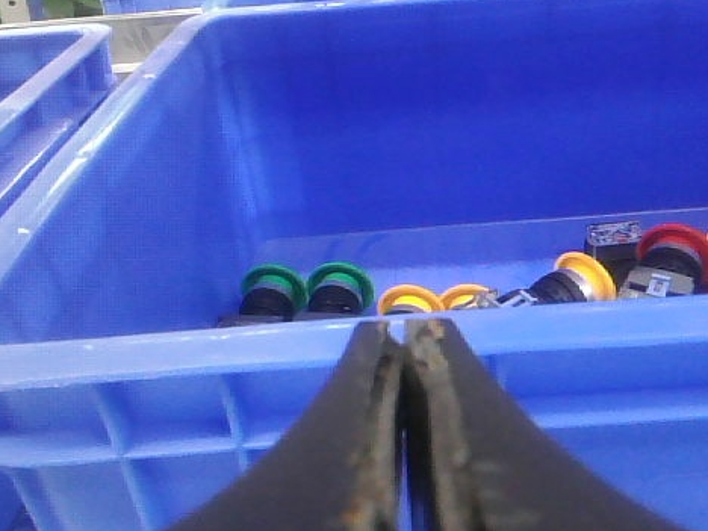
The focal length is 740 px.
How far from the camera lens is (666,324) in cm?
16.5

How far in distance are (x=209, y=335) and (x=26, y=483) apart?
6.8 centimetres

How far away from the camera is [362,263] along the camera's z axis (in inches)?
18.82

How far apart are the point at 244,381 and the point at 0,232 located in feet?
0.323

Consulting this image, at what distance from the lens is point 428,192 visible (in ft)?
1.586

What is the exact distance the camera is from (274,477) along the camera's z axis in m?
0.072

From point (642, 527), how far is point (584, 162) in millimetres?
434

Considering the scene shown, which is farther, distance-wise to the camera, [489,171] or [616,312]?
[489,171]

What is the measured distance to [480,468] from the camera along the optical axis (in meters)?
0.072

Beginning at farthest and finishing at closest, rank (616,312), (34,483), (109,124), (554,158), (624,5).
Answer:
(554,158)
(624,5)
(109,124)
(34,483)
(616,312)

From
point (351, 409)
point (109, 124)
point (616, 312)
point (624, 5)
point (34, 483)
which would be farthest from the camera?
point (624, 5)

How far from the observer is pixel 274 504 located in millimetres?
67

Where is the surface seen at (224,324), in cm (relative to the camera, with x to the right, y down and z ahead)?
(-6.6, 3.0, 38.9)

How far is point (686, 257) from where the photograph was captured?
356 mm

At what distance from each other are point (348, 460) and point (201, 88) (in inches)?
14.29

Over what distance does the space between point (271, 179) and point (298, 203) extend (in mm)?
24

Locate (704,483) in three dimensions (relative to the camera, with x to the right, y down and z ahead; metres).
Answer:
(0.094, 0.058, 0.201)

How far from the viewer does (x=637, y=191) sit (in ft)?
1.570

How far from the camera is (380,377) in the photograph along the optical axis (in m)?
0.093

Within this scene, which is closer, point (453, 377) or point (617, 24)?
point (453, 377)

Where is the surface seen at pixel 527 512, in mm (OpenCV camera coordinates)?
(14, 20, 64)

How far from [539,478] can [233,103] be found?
403 mm

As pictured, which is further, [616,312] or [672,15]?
[672,15]
